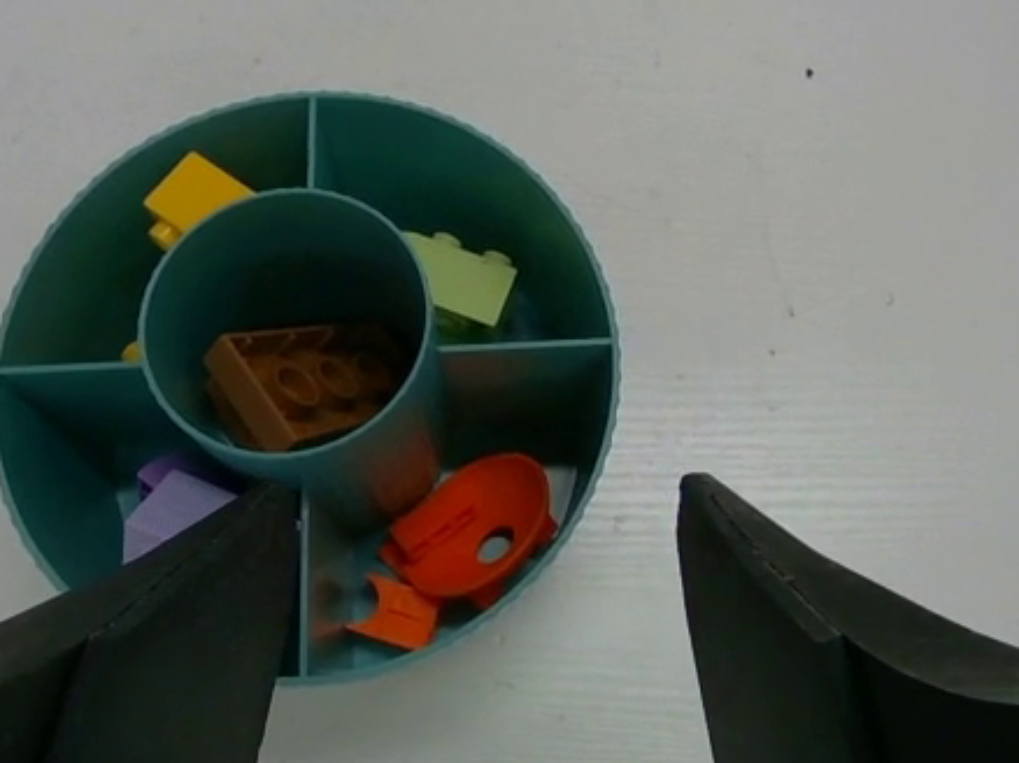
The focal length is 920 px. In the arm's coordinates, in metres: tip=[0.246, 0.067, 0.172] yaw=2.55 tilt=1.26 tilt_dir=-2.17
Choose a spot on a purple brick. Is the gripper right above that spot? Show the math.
Purple brick: at (180, 501)
Going straight down, the gripper lands at: (494, 598)
Offset right in the image ≈ -0.067 m
Offset up in the image ≈ 0.012 m
Image right, in the arm's axes = (cos(yaw), sin(yaw)) = (cos(2.55), sin(2.55)) = (-0.830, 0.558)
Image up, in the arm's axes = (-sin(yaw), cos(yaw)) = (-0.558, -0.830)
Move = offset right * image right + offset up * image up = -0.067 * (-0.830, 0.558) + 0.012 * (-0.558, -0.830) = (0.049, -0.047) m
Target = tip + move = (0.246, 0.067) + (0.049, -0.047) = (0.295, 0.020) m
Length of the move = sqrt(0.049^2 + (-0.047)^2) = 0.068 m
Lined up (within 0.02 m)? 0.068 >= 0.02, so no
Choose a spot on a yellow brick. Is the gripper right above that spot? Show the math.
Yellow brick: at (196, 187)
Going straight down, the gripper lands at: (494, 598)
Offset right in the image ≈ -0.076 m
Offset up in the image ≈ 0.096 m
Image right, in the arm's axes = (cos(yaw), sin(yaw)) = (cos(2.55), sin(2.55)) = (-0.830, 0.558)
Image up, in the arm's axes = (-sin(yaw), cos(yaw)) = (-0.558, -0.830)
Move = offset right * image right + offset up * image up = -0.076 * (-0.830, 0.558) + 0.096 * (-0.558, -0.830) = (0.010, -0.122) m
Target = tip + move = (0.246, 0.067) + (0.010, -0.122) = (0.256, -0.055) m
Length of the move = sqrt(0.010^2 + (-0.122)^2) = 0.122 m
Lined up (within 0.02 m)? 0.122 >= 0.02, so no
